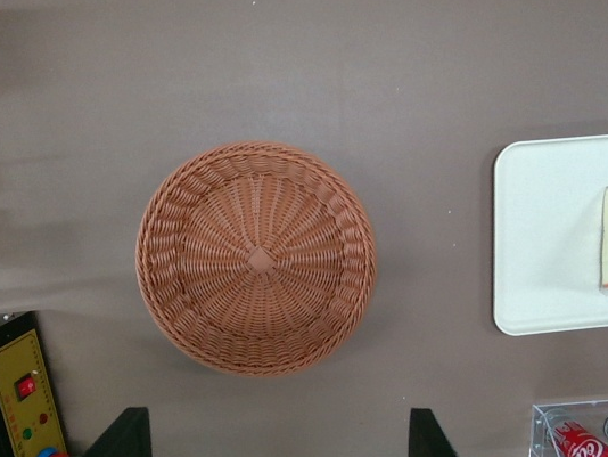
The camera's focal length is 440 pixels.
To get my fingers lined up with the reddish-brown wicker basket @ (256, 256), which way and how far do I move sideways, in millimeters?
left: 64
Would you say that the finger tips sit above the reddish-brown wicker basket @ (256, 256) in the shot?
no
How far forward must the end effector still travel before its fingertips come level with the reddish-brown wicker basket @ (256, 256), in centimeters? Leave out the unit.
42.7
